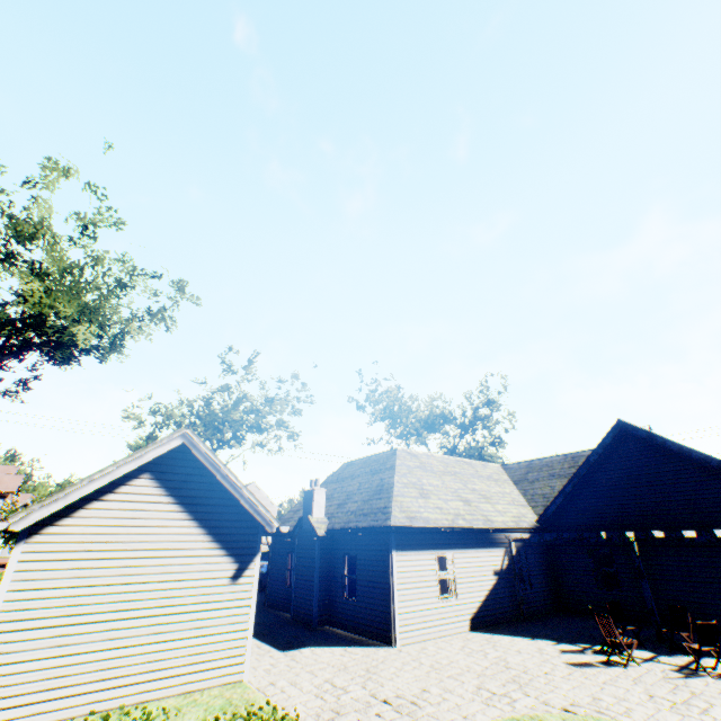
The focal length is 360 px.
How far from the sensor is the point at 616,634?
966 cm

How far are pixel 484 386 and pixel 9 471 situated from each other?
61.0m

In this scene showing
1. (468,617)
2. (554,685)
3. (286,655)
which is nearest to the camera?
(554,685)

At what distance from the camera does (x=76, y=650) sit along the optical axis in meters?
7.26

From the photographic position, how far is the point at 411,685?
327 inches

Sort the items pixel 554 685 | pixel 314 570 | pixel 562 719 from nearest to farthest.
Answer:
pixel 562 719
pixel 554 685
pixel 314 570

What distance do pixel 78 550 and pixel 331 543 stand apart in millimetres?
9780

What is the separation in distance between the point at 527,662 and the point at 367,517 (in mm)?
6451

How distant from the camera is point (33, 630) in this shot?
7020 millimetres

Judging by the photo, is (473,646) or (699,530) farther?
(699,530)

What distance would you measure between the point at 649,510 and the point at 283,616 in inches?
640

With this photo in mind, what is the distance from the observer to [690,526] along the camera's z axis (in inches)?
546

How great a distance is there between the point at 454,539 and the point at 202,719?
33.4 ft

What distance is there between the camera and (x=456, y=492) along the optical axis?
1784 centimetres

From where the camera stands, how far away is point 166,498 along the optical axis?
9.11 meters

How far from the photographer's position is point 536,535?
16.1 metres

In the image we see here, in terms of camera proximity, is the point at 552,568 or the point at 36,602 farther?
the point at 552,568

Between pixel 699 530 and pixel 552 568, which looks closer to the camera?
pixel 699 530

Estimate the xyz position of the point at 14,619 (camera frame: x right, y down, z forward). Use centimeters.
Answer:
(-666, 497, 693)

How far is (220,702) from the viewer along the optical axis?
24.8 ft

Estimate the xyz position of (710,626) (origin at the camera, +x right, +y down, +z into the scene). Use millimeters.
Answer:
(8763, 6675, 9031)

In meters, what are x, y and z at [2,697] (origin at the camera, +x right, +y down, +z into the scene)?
(-6.47, 6.10, 6.52)

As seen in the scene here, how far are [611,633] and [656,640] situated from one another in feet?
12.5
